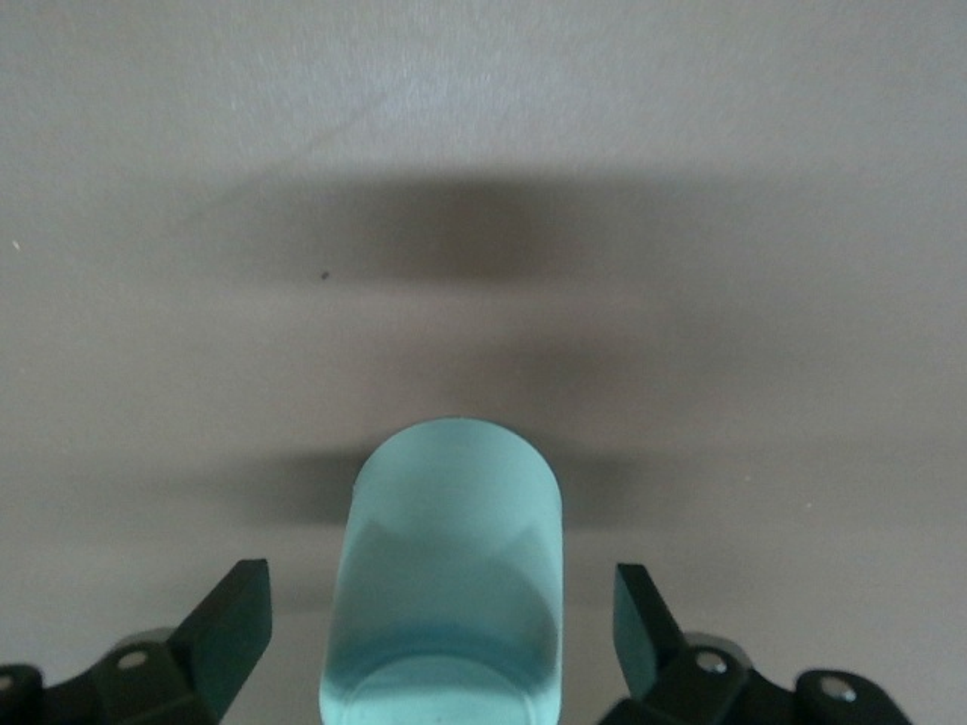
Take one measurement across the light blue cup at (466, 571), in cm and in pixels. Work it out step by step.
Physical size ≈ 6.1 cm
Endpoints: (339, 571), (561, 571)
Size in the image = 561 - 339 = 222 px
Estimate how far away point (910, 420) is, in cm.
19.4
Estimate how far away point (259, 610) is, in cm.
14.4
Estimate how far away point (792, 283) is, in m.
0.18
